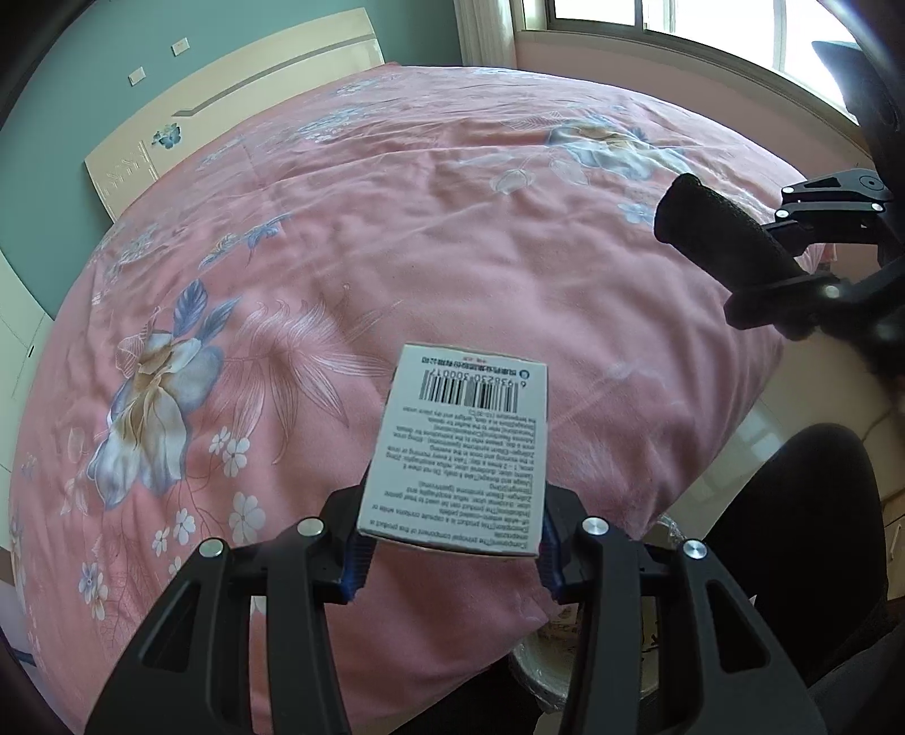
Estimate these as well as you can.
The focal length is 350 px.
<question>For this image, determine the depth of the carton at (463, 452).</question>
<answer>8.2cm</answer>
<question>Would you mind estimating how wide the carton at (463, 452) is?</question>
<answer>4.2cm</answer>
